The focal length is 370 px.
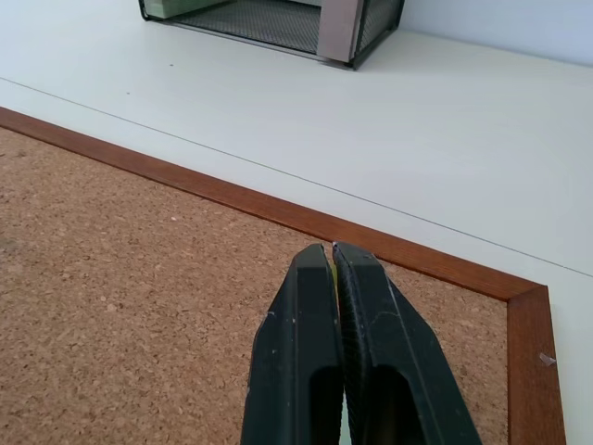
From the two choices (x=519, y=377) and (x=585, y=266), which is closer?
(x=519, y=377)

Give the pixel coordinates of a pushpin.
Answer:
(332, 263)

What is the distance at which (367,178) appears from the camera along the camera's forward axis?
9.91 inches

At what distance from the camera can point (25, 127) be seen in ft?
0.82

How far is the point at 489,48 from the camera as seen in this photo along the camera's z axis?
47.6cm

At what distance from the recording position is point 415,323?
6.6cm

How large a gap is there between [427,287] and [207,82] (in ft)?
0.92

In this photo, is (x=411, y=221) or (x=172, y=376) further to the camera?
(x=411, y=221)

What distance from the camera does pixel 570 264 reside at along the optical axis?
0.20 metres

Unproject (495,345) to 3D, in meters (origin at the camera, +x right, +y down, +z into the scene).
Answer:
(0.086, 0.052, 0.152)

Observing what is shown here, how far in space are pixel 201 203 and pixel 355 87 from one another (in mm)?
225

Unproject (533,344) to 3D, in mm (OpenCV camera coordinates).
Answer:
(101, 51, 151)

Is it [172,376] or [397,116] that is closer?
[172,376]

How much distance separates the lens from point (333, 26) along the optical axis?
1.227 feet

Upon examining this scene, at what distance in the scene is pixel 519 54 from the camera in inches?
18.44

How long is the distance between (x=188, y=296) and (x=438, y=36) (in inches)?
20.12

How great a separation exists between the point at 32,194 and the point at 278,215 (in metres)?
0.14

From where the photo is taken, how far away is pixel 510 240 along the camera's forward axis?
216mm
